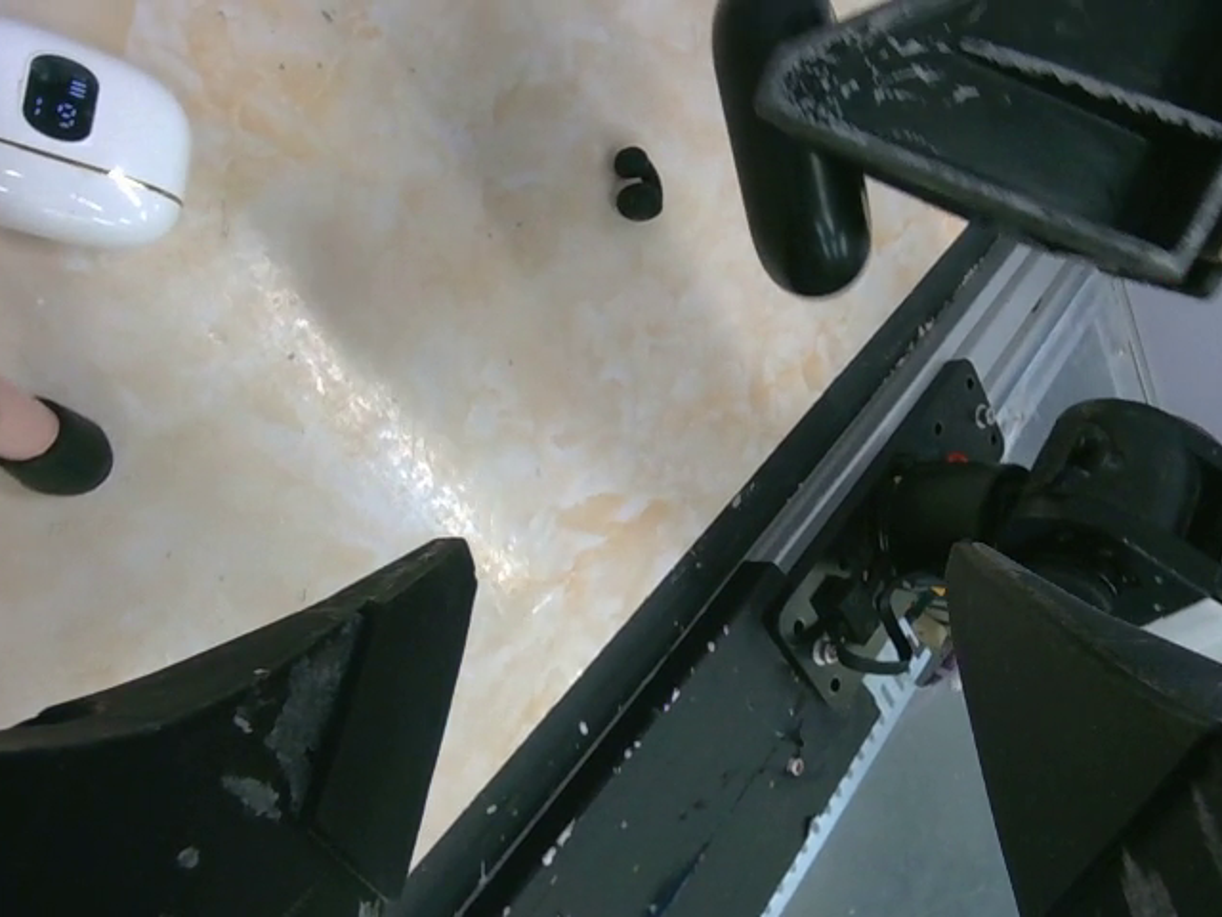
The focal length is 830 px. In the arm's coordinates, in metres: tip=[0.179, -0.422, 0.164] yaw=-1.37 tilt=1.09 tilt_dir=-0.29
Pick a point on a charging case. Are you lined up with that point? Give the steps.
Charging case: pixel (33, 128)
Going straight down, the gripper lands at: (395, 530)
Offset right in the image ≈ -0.091 m
Offset up in the image ≈ 0.092 m
Image right, in the arm's axes = (cos(yaw), sin(yaw)) = (cos(-1.37), sin(-1.37)) = (0.199, -0.980)
Image up, in the arm's axes = (-sin(yaw), cos(yaw)) = (0.980, 0.199)
Move = offset right × image right + offset up × image up = -0.091 × (0.199, -0.980) + 0.092 × (0.980, 0.199) = (0.072, 0.107) m
Target = tip + move = (0.179, -0.422) + (0.072, 0.107) = (0.251, -0.315) m
Distance to move = √(0.072² + 0.107²) = 0.129 m
Lined up (within 0.02 m)? 0.129 ≥ 0.02, so no
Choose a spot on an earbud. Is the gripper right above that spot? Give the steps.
Earbud: pixel (636, 170)
Going straight down, the gripper lands at: (395, 530)
Offset right in the image ≈ 0.086 m
Offset up in the image ≈ 0.131 m
Image right, in the arm's axes = (cos(yaw), sin(yaw)) = (cos(-1.37), sin(-1.37)) = (0.199, -0.980)
Image up, in the arm's axes = (-sin(yaw), cos(yaw)) = (0.980, 0.199)
Move = offset right × image right + offset up × image up = 0.086 × (0.199, -0.980) + 0.131 × (0.980, 0.199) = (0.145, -0.058) m
Target = tip + move = (0.179, -0.422) + (0.145, -0.058) = (0.324, -0.480) m
Distance to move = √(0.145² + (-0.058)²) = 0.156 m
Lined up (within 0.02 m)? 0.156 ≥ 0.02, so no
